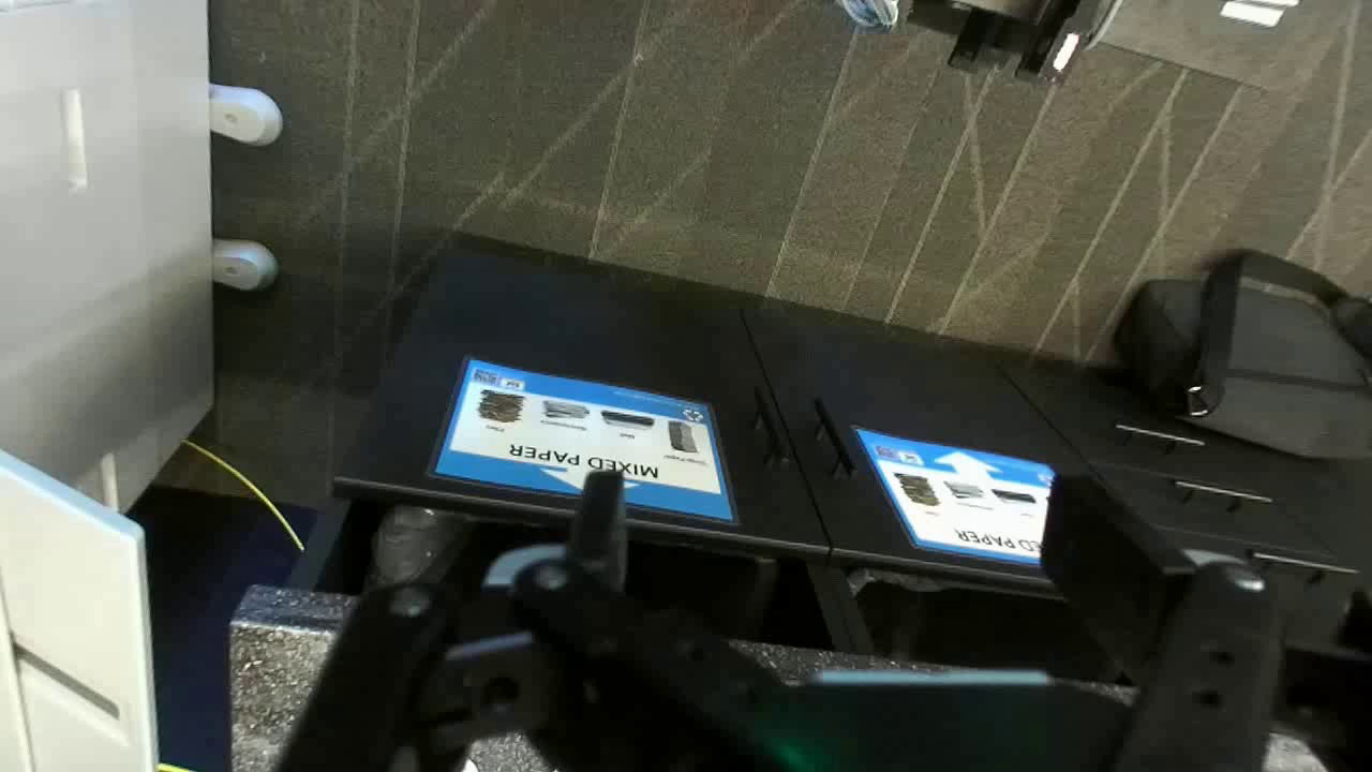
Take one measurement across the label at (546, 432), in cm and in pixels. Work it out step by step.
Real span ≈ 27.9 cm
Opposite edges: (452, 416), (721, 464)
Span in pixels = √((721 - 452)² + (464 - 416)²) = 273 px
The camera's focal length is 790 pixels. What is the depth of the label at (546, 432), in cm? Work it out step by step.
Distance = focal length × real span / span in pixels = 790 × 27.9 / 273 = 80.7 cm
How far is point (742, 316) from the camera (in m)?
1.20
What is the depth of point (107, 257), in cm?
91.0
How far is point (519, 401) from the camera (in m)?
0.84
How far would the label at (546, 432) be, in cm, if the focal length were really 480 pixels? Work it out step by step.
Distance = focal length × real span / span in pixels = 480 × 27.9 / 273 = 49.1 cm
